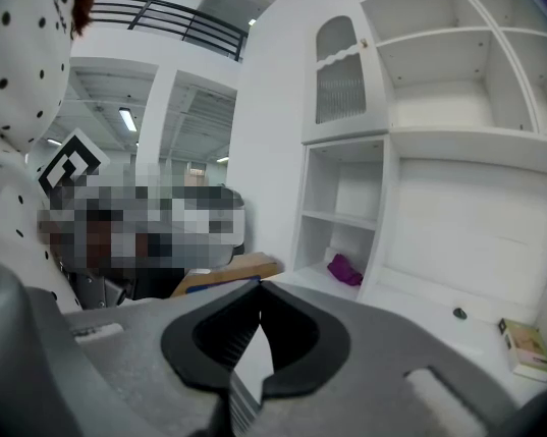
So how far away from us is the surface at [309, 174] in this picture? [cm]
54.0 centimeters.

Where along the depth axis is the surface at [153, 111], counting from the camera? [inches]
42.1 inches.

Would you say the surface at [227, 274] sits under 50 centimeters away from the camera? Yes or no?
No.

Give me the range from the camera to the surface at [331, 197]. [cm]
66.9 centimeters.

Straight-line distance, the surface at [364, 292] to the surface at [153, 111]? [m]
2.045 meters.

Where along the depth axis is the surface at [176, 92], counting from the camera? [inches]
68.3 inches.

